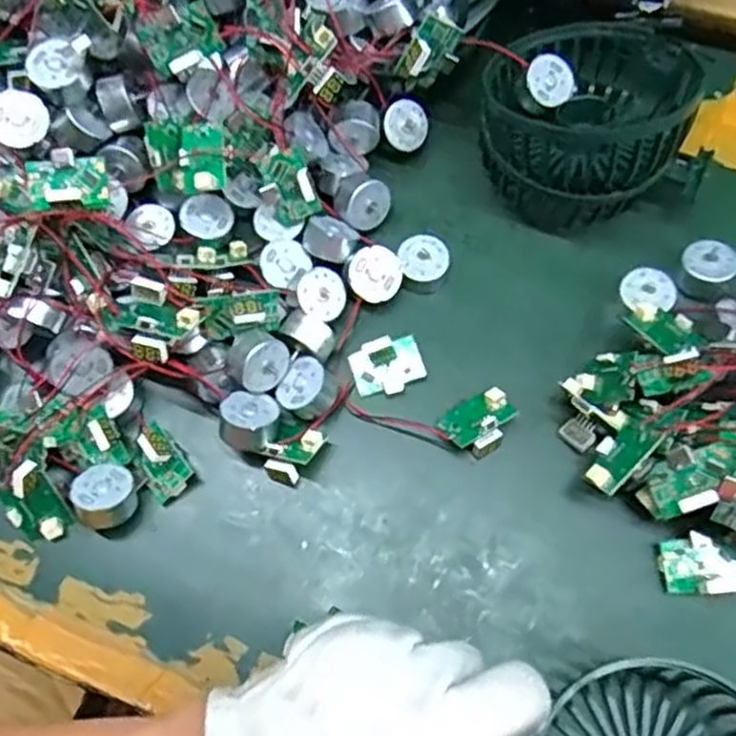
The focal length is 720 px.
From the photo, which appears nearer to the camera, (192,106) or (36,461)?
(36,461)

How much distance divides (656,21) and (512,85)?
0.074 m

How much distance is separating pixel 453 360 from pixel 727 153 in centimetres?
17.8

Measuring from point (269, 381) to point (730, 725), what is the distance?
0.213m

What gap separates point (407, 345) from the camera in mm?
312

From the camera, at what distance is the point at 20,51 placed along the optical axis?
0.307 metres

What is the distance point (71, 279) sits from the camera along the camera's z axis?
29.5 centimetres

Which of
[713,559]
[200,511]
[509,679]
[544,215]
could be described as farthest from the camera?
[544,215]

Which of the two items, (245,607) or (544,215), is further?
(544,215)

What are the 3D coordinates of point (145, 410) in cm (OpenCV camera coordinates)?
(-9.7, 1.8, 31.2)

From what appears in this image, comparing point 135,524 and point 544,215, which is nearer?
point 135,524

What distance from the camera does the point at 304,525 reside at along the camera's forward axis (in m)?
0.291

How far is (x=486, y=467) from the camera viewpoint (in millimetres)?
301

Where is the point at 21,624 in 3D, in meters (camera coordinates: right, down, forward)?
(-0.135, 0.100, 0.281)

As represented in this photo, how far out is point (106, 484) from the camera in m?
0.286

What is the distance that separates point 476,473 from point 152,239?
17.9 cm

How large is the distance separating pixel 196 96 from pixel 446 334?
0.150m

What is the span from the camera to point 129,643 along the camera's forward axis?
0.277 meters

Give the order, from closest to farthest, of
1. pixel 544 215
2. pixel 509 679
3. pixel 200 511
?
pixel 509 679 < pixel 200 511 < pixel 544 215

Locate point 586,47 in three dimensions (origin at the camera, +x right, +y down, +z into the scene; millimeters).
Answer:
(103, -151, 338)

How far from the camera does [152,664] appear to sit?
275 mm

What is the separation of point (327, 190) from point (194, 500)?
0.153 meters

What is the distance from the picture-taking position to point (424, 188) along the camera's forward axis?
0.350 m
